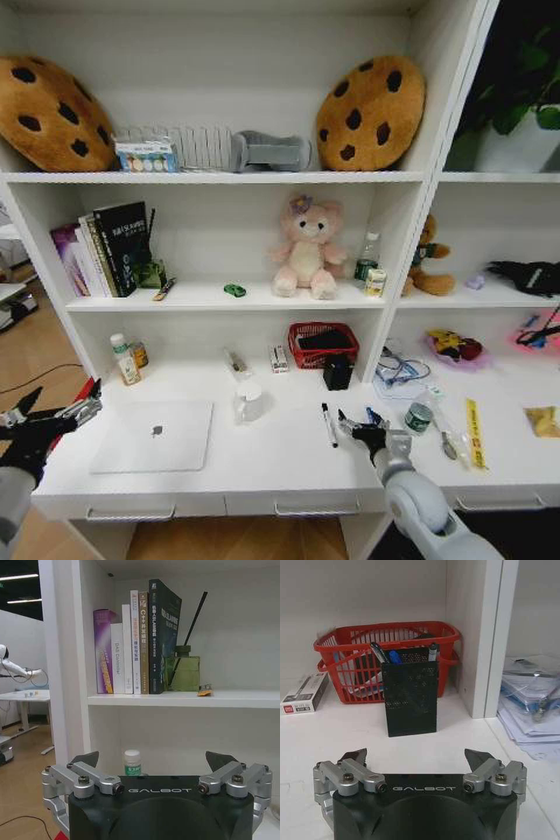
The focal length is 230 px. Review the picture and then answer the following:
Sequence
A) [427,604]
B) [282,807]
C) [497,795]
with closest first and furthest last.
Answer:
[497,795] → [282,807] → [427,604]

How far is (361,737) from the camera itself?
0.334m

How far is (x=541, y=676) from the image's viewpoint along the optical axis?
0.363 meters

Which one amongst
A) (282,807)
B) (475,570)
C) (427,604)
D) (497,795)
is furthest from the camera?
(427,604)

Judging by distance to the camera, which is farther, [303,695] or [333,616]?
[333,616]

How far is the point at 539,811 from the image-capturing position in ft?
0.733

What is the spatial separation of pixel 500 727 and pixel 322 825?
0.264 m

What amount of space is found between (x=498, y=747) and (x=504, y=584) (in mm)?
204

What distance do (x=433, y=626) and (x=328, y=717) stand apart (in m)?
0.296

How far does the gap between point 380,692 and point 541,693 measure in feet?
0.859

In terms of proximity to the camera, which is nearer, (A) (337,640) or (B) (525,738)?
(B) (525,738)

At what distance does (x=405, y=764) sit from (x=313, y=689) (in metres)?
0.262

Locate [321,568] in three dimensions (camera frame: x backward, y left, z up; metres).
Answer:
(-0.451, 0.201, 0.268)

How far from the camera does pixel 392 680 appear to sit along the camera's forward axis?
0.291m

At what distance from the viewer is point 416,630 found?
52.0 cm

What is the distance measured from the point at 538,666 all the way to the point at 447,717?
0.239 metres

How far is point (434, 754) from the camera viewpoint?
29.7 centimetres

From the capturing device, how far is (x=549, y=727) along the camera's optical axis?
321 mm

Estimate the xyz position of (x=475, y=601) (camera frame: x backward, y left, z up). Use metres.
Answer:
(-0.319, -0.075, 0.135)

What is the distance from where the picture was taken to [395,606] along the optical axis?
500 millimetres

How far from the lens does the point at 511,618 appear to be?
1.772 ft

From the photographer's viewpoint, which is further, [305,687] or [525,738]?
[305,687]

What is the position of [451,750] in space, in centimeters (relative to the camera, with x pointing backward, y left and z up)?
(-30.3, -4.1, -6.7)
